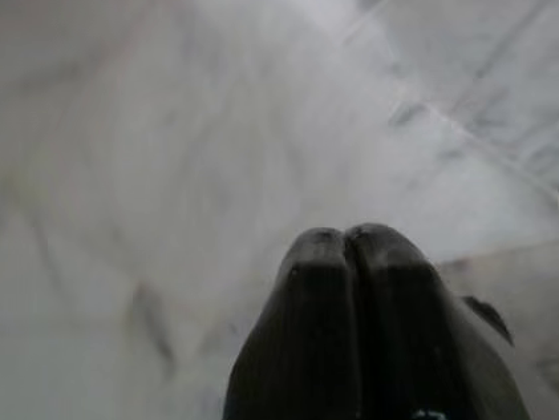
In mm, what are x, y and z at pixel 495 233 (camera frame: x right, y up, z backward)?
(251, -27, -615)

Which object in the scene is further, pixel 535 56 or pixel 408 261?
pixel 535 56

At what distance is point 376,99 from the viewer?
64.4 cm

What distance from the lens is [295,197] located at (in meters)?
0.651

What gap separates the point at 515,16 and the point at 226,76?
356 mm

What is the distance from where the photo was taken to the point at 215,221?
0.663 meters

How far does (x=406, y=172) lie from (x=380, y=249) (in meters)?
0.572

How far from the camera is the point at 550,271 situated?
24.04 inches

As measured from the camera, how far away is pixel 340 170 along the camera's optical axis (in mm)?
644

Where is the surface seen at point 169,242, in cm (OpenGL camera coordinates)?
(-13.4, -4.0, -67.1)

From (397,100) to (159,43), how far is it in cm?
31.5

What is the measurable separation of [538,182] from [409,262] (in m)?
0.611

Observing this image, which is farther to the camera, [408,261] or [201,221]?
[201,221]

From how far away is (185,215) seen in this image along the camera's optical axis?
670mm

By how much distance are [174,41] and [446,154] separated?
0.370 m

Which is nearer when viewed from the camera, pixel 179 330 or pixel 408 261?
pixel 408 261

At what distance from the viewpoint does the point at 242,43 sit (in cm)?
67.1

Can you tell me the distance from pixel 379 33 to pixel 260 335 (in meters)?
0.634

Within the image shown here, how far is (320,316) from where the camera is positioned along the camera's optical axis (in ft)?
0.216

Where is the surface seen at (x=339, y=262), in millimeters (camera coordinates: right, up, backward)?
(8, -7, -75)

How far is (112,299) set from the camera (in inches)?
26.84
